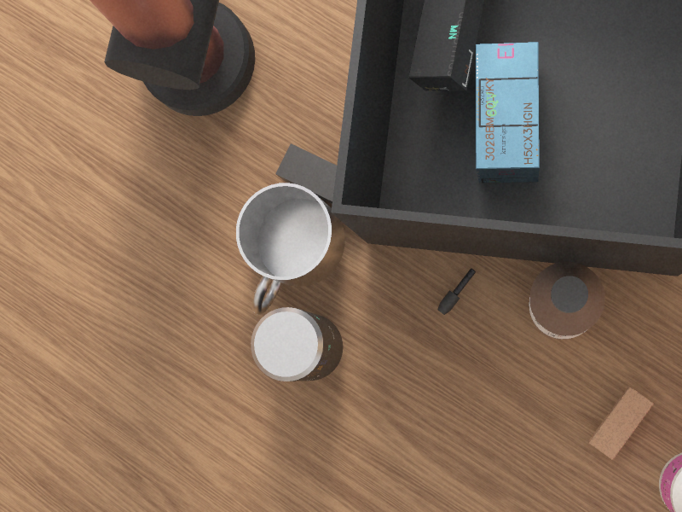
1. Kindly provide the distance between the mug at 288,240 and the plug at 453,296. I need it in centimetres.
About 17.5 cm.
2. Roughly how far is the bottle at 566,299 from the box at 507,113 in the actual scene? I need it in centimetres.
About 20.3 cm.
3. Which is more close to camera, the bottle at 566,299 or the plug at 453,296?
The bottle.
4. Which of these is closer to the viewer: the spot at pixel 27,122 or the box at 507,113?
The box at 507,113.
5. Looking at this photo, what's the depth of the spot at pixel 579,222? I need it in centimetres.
About 109.7 cm.
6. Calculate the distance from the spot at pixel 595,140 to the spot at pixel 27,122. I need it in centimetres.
About 58.8 cm.
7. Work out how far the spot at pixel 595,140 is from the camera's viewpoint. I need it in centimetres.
About 110.3 cm.
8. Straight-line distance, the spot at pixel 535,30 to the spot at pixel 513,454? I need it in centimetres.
About 41.6 cm.
